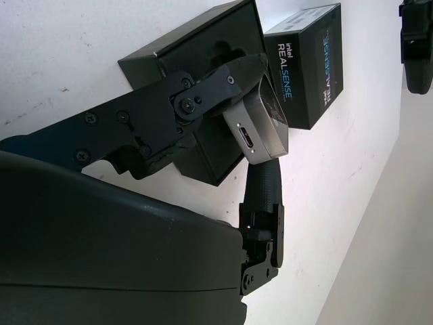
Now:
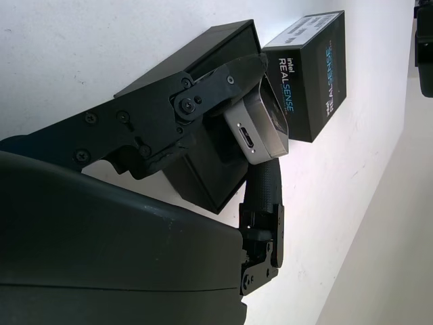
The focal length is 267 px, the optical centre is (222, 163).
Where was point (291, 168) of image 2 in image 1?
[290, 159]
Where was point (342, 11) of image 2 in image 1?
[339, 4]
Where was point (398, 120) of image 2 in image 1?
[393, 127]
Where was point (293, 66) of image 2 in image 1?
[291, 51]
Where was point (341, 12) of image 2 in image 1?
[337, 4]
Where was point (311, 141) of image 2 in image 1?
[309, 129]
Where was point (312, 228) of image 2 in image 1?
[310, 225]
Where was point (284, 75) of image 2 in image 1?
[283, 61]
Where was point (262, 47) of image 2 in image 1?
[263, 31]
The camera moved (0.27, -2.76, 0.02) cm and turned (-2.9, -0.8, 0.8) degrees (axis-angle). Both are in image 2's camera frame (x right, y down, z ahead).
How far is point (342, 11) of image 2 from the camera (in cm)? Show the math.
Same point in image 1: (339, 4)
Lens distortion: small
Without the rotation = (339, 4) rotated by (2.9, 0.8, -0.8) degrees = (345, -18)
Disparity in y = -18 − 11 = -29 px
Pixels from centre = -18 − 163 = -181 px
Depth = (focal length × move down − pixels from centre × move ahead) ÷ disparity = (267 × (-2.76) − (-181) × 0.02) ÷ (-29) = (-736.92 − (-3.62)) ÷ (-29) = -733.3 ÷ (-29) = 25.3 cm
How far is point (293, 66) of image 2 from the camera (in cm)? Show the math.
Same point in image 1: (291, 51)
Lens distortion: small
Without the rotation = (291, 51) rotated by (2.9, 0.8, -0.8) degrees = (295, 33)
Disparity in y = 33 − 66 = -33 px
Pixels from centre = 33 − 163 = -130 px
Depth = (focal length × move down − pixels from centre × move ahead) ÷ disparity = (267 × (-2.76) − (-130) × 0.02) ÷ (-33) = (-736.92 − (-2.6)) ÷ (-33) = -734.32 ÷ (-33) = 22.3 cm
